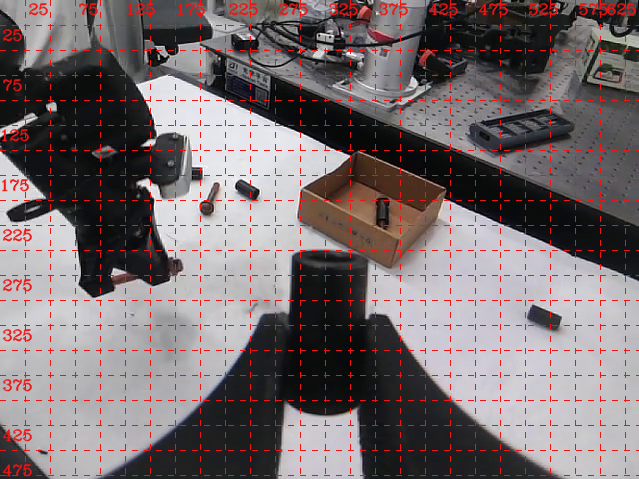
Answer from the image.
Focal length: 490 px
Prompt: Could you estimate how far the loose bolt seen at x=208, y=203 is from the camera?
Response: 65.5cm

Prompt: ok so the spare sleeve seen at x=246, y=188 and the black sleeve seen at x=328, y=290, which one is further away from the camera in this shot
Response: The spare sleeve

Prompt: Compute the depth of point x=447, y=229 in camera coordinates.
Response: 69.6cm

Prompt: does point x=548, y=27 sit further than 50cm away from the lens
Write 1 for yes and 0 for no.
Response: 1

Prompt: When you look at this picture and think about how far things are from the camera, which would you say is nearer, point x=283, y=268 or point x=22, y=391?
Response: Point x=22, y=391

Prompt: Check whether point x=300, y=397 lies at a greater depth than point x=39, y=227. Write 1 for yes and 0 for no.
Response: 0

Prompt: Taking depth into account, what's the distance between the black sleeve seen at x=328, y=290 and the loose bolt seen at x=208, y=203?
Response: 57.1cm

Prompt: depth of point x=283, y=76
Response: 91.8cm

